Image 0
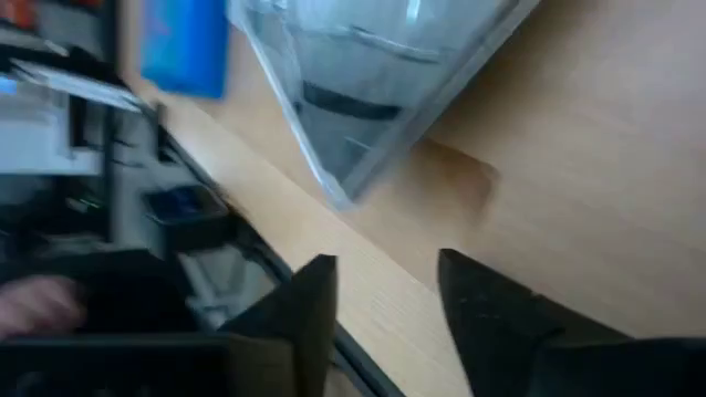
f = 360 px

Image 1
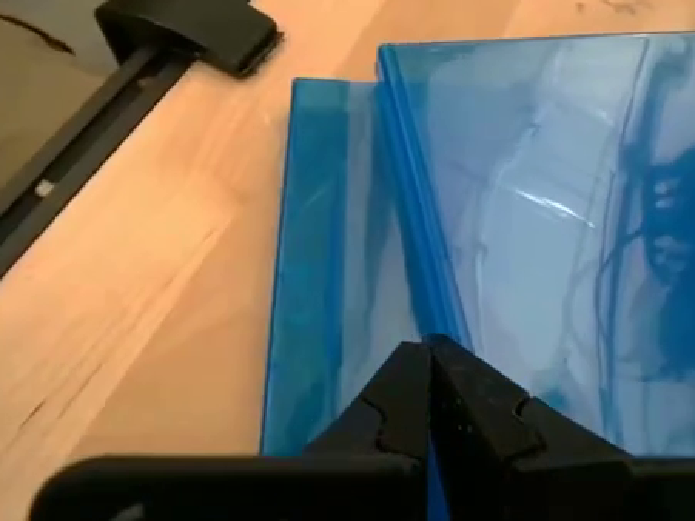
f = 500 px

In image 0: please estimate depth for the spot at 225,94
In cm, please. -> 25cm
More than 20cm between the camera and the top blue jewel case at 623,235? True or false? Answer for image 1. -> False
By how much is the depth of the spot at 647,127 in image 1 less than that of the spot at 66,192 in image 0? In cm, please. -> 44cm
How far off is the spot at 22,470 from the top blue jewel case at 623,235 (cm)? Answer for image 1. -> 15cm
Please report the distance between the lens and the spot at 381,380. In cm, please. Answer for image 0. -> 15cm
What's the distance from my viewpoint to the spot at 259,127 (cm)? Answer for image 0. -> 22cm
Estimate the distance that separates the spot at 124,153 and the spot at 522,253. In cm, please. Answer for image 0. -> 59cm
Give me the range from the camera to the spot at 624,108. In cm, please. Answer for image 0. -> 8cm
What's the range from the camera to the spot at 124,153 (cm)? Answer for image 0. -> 54cm
